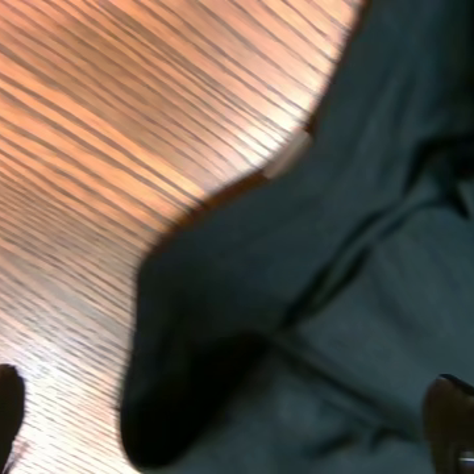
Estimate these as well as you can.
the garment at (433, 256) lateral displacement relative to the gripper: right: 97 millimetres
tool tip to the garment along axis: 104 millimetres
